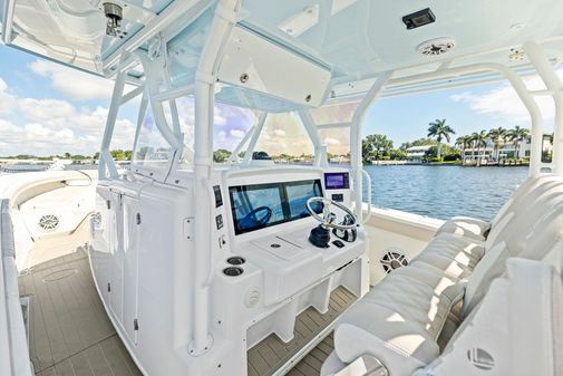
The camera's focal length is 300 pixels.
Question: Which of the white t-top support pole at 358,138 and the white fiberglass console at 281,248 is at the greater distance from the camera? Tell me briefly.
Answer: the white t-top support pole

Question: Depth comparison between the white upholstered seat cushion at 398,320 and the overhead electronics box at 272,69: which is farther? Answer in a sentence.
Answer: The overhead electronics box is further.

